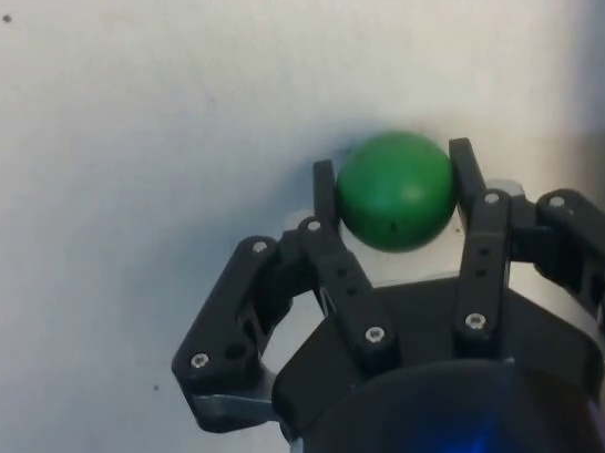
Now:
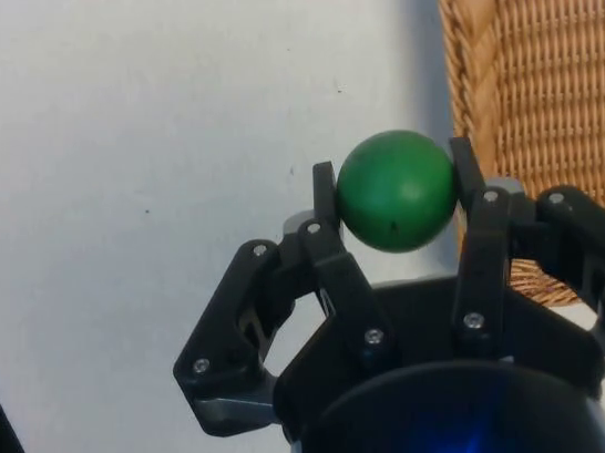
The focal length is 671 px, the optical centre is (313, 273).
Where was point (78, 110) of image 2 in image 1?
[48, 265]
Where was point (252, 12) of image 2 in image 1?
[336, 124]
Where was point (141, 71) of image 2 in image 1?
[151, 210]
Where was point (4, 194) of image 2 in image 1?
out of view
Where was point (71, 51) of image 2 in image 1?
[36, 183]
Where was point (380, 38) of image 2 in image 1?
[535, 158]
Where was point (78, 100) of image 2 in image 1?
[48, 251]
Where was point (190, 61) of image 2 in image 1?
[231, 195]
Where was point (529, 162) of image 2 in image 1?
out of view
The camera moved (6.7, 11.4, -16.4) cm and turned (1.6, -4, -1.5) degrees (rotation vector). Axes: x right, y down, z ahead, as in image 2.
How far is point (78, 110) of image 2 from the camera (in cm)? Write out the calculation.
Same point in image 1: (48, 265)
Lens distortion: small
Without the rotation = (48, 265) rotated by (-1.6, 4, 1.5) degrees = (101, 278)
Parallax in y = 278 - 110 = 168 px
Pixels from centre = 278 - 273 = 5 px
Depth = (focal length * move down - pixels from centre * move ahead) / parallax = (671 * 11.4 - 5 * (-16.4)) / 168 = (7649.4 - (-82)) / 168 = 7731.4 / 168 = 46.0 cm
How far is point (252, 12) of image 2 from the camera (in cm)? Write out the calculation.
Same point in image 1: (336, 124)
Lens distortion: small
Without the rotation = (336, 124) rotated by (-1.6, 4, 1.5) degrees = (386, 144)
Parallax in x = 386 - 252 = 134 px
Pixels from centre = 386 - 313 = 73 px
Depth = (focal length * move right - pixels from centre * move ahead) / parallax = (671 * 6.7 - 73 * (-16.4)) / 134 = (4495.7 - (-1197.2)) / 134 = 5692.9 / 134 = 42.5 cm
